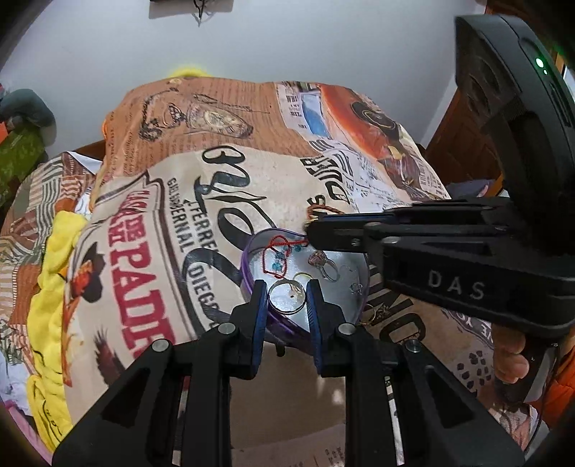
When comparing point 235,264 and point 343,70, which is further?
point 343,70

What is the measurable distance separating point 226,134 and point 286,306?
1.032 ft

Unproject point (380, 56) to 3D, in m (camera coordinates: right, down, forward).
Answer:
(0.621, -1.175, 1.037)

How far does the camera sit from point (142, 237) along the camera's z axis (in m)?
0.161

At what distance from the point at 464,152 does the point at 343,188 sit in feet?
6.425

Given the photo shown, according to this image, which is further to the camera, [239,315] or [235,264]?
[235,264]

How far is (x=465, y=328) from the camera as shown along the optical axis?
0.498 feet

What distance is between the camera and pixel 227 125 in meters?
0.360

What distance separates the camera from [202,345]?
0.222 ft

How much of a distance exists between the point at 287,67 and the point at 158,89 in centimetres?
95.8

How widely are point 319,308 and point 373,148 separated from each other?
512 mm

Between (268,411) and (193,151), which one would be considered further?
(193,151)

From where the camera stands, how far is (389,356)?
0.212ft

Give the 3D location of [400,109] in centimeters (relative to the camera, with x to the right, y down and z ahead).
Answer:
(94.0, -101.7, 146.8)

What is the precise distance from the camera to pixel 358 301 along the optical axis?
159mm

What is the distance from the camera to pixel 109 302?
117mm

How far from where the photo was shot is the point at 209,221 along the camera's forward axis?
18.3 cm
